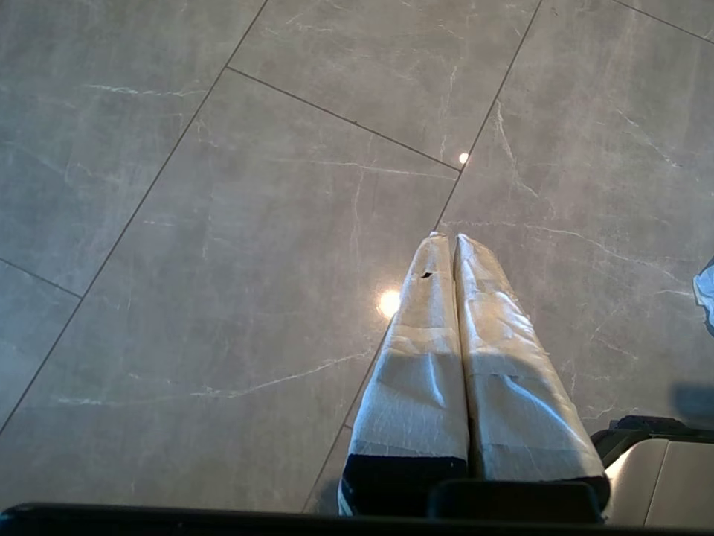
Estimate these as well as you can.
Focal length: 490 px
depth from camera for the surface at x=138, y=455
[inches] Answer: 27.5 inches.
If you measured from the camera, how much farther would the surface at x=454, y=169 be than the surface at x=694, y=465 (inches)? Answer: 14.1 inches.
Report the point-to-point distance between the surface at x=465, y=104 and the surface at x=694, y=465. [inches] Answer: 23.9 inches.
